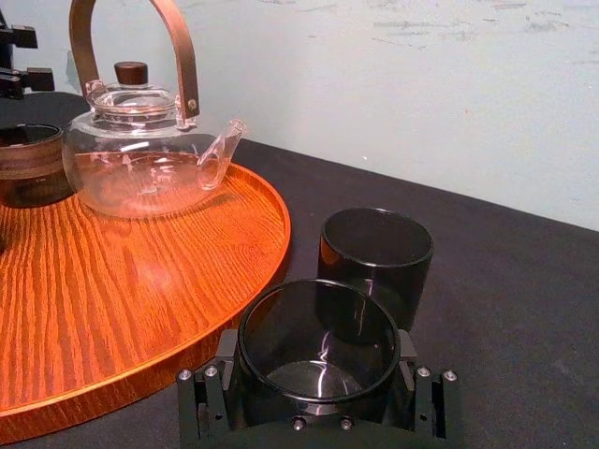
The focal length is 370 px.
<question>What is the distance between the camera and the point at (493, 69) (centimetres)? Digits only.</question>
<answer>36.1</answer>
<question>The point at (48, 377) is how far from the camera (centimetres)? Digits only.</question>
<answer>19.0</answer>
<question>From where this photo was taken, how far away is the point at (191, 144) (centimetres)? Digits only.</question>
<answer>31.5</answer>
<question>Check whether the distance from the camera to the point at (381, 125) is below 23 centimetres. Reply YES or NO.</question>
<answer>NO.</answer>
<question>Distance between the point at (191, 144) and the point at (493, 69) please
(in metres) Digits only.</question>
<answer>0.300</answer>
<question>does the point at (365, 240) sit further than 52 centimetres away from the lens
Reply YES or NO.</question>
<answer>NO.</answer>
